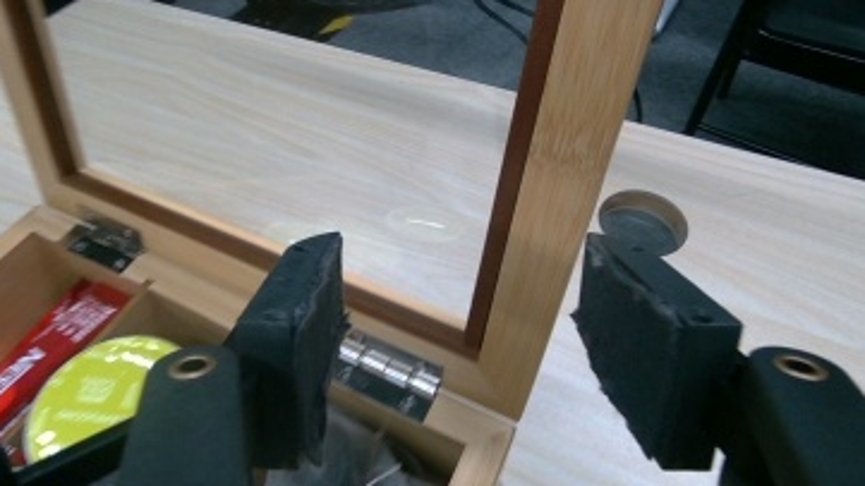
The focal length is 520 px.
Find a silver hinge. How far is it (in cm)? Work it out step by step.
Location: (391, 369)
Edge pixels: (375, 398), (398, 350)
Apparent span = sqrt((398 - 375)^2 + (398 - 350)^2) = 53 px
True span ≈ 1.7 cm
Depth = focal length * true span / apparent span = 520 * 1.7 / 53 = 16.7 cm
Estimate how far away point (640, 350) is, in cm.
7.6
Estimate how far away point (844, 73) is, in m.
0.77
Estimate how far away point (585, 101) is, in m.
0.11
